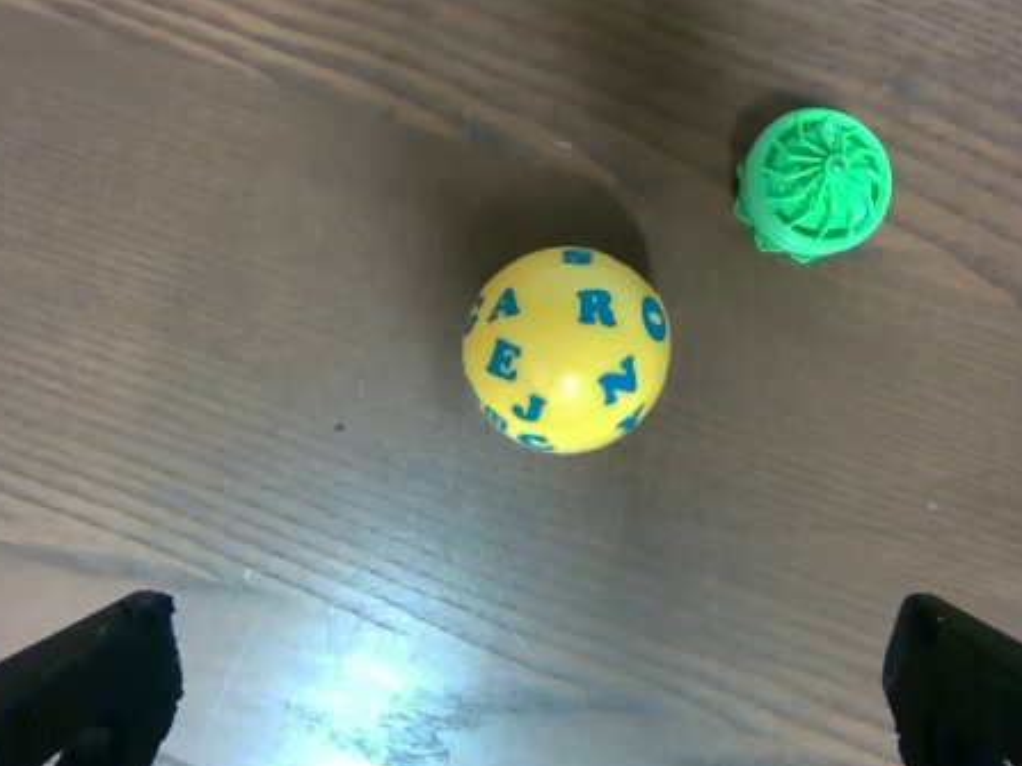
> I'm about to grab the round green ribbed toy. How wide is it? I need it in inches. Round it. Digits only.
2
